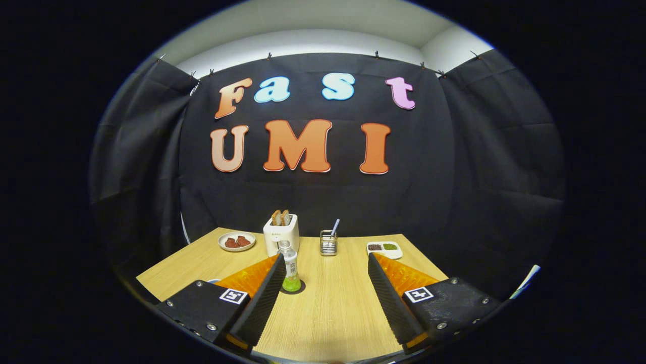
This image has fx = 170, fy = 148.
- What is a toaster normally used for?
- It is used to brown slices of bread with heat.
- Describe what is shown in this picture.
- A fisheye view shows a two-jawed gripper over a wooden table with several kitchen items, in front of a black curtain decorated with colourful letters.
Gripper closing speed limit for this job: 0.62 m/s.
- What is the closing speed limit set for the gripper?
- The gripper's closing speed limit is 0.62 m/s.
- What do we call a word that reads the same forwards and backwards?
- It is called a palindrome.
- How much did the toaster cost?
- Can't tell from the photo.
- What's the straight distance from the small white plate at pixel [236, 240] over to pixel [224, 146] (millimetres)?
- The distance of the small white plate at pixel [236, 240] from pixel [224, 146] is about 633 mm.
